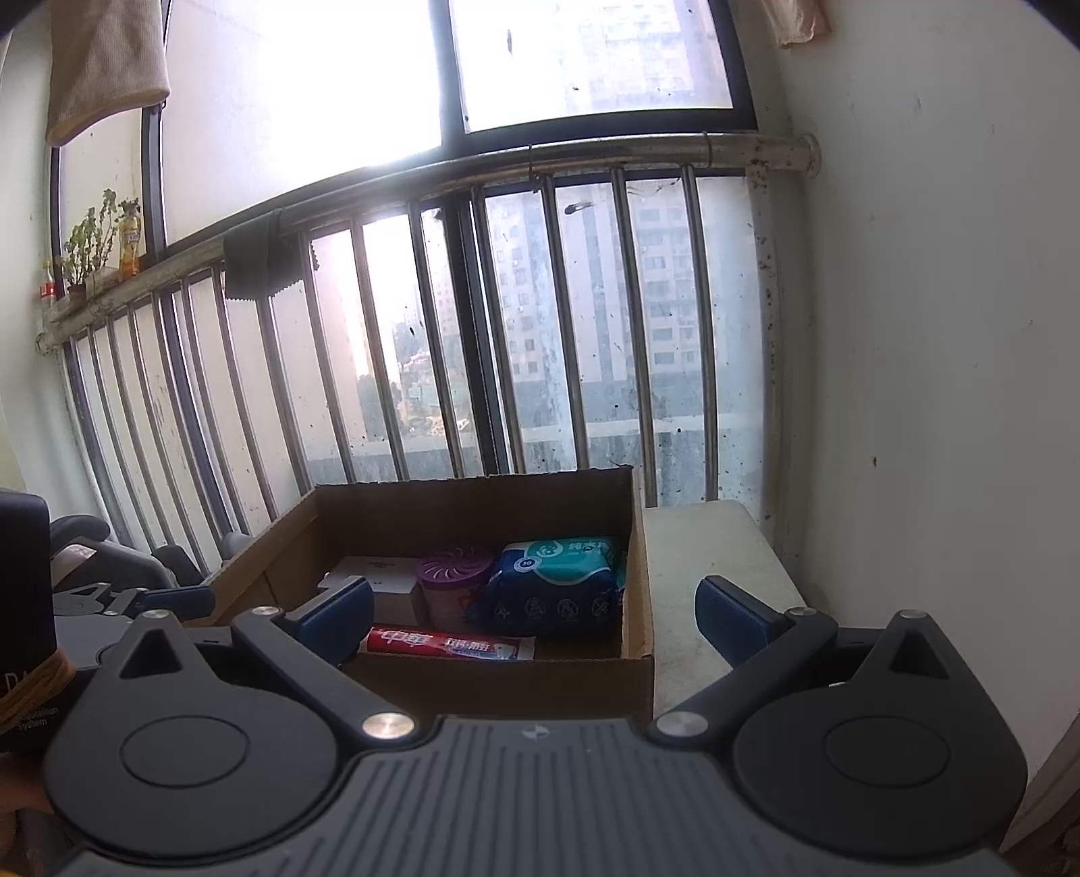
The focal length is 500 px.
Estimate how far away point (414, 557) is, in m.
0.453
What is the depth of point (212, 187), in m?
0.889
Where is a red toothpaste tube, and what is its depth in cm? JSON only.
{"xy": [449, 645], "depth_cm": 35.2}
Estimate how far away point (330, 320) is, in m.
0.911
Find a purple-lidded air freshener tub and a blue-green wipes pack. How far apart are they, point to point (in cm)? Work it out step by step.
Purple-lidded air freshener tub: pixel (454, 587), depth: about 38.3 cm
Blue-green wipes pack: pixel (561, 587), depth: about 36.2 cm
Difference in the image plane: about 8.3 cm
Depth difference = 38.3 - 36.2 = 2.1 cm
Straight-line distance = sqrt(difference in the image plane^2 + depth difference^2) = sqrt(8.3^2 + 2.1^2) = 8.6 cm
